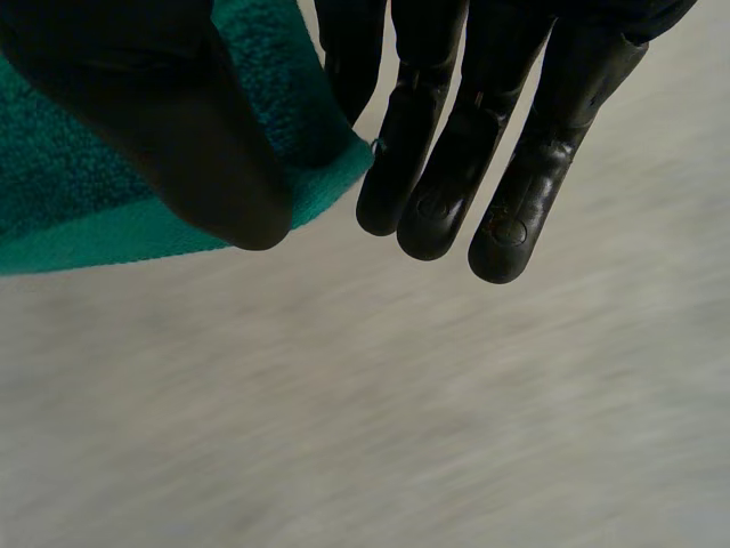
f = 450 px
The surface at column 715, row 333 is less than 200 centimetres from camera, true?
Yes
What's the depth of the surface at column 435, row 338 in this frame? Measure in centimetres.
Its depth is about 58.8 centimetres.
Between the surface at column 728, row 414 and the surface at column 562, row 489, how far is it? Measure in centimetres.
Around 30.5 centimetres.
